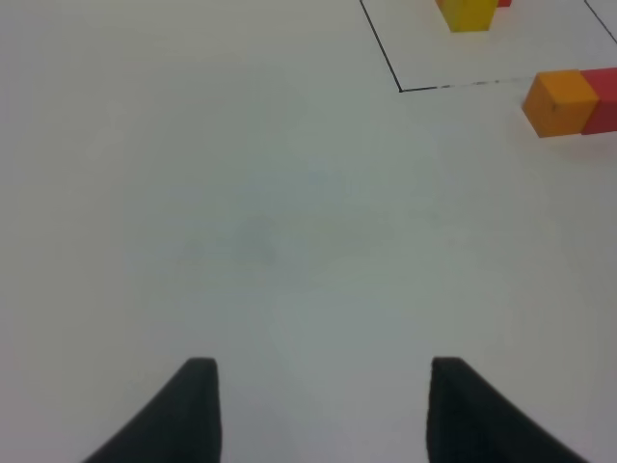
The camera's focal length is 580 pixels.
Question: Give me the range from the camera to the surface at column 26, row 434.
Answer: 34.1 cm

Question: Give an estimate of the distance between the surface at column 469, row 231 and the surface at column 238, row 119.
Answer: 22.1 cm

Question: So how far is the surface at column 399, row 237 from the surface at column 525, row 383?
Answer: 13.5 cm

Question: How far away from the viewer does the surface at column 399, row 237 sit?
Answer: 44.5 cm

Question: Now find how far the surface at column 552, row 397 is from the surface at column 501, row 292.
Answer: 7.9 cm

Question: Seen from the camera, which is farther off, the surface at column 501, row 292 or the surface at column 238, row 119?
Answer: the surface at column 238, row 119

